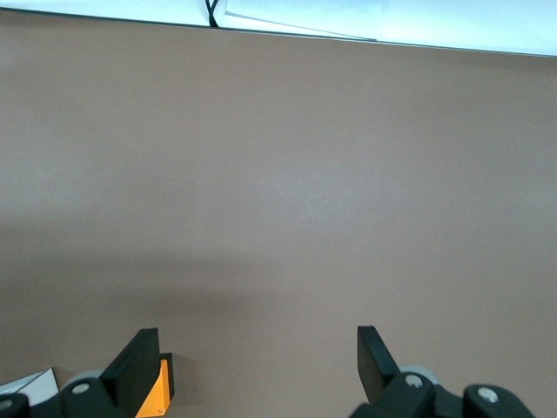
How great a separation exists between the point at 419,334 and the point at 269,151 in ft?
1.46

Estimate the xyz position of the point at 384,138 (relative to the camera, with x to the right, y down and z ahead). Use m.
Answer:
(0.195, -0.134, 0.632)

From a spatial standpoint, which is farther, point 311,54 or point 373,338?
point 311,54

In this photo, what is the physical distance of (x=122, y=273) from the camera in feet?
1.99

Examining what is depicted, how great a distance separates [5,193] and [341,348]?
67.2 centimetres

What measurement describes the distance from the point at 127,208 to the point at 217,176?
17.2 cm

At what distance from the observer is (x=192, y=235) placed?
2.014 ft

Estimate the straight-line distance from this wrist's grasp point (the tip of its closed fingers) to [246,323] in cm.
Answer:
47.8

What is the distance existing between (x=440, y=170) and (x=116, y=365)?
2.116 ft

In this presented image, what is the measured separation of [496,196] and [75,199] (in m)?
0.79

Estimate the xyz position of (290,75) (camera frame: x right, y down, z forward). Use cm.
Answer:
(1.8, -25.2, 62.6)

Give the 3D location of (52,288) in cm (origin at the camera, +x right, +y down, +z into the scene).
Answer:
(-41.1, 14.1, 60.1)

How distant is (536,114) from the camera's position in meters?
0.64

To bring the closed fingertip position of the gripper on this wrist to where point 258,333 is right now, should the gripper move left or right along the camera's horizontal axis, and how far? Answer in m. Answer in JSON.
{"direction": "left", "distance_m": 0.031}

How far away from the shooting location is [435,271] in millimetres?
632

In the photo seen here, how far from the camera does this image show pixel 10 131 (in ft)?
1.97

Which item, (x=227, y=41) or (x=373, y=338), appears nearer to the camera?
(x=373, y=338)

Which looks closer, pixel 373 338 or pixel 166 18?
pixel 373 338

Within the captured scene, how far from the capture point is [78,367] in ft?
1.97

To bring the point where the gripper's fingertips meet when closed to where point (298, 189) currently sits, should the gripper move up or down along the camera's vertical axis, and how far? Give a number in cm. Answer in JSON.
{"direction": "up", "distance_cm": 9.8}

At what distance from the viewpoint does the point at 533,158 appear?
643 mm

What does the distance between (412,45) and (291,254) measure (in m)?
0.46

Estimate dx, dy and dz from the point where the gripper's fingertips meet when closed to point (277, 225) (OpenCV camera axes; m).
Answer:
(0.004, -0.031, 0.457)

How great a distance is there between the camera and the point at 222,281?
2.018 feet

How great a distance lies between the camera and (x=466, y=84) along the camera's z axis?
0.64 metres
